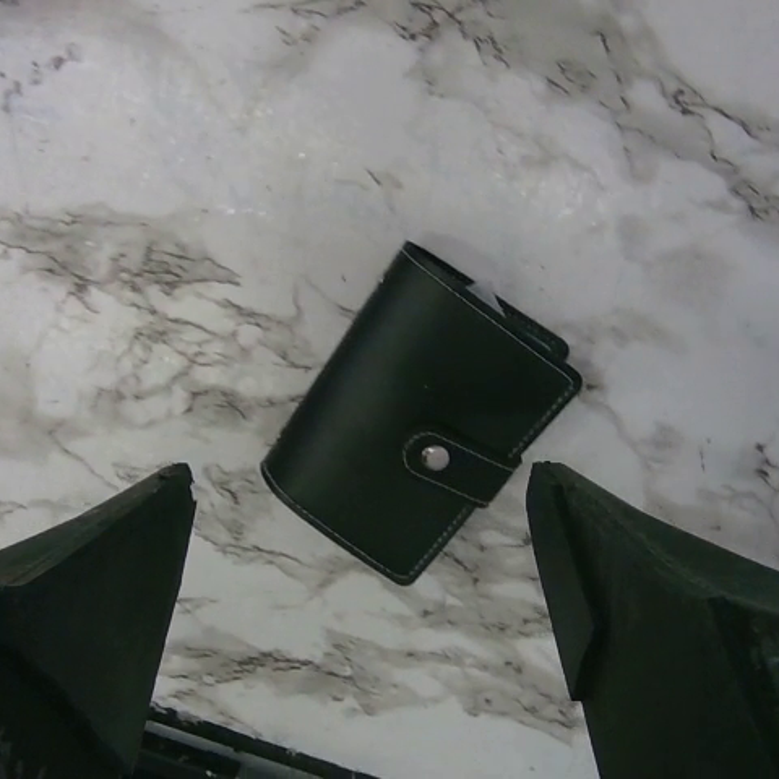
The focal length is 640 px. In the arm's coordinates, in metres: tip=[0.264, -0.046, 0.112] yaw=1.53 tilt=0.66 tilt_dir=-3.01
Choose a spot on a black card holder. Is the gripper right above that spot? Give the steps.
Black card holder: at (413, 426)
Where the gripper would land: (402, 401)
Gap right in the image: about 0.004 m
Gap up in the image: about -0.009 m
Image right, in the arm's axes = (cos(yaw), sin(yaw)) = (cos(1.53), sin(1.53)) = (0.041, 0.999)
Image up, in the arm's axes = (-sin(yaw), cos(yaw)) = (-0.999, 0.041)
Move = gap right * image right + gap up * image up = 0.004 * (0.041, 0.999) + (-0.009) * (-0.999, 0.041) = (0.009, 0.004) m
New position = tip + move = (0.264, -0.046) + (0.009, 0.004) = (0.273, -0.042) m
Length of the move = sqrt(0.009^2 + 0.004^2) = 0.010 m
Lined up (within 0.02 m)? 0.010 < 0.02, so yes
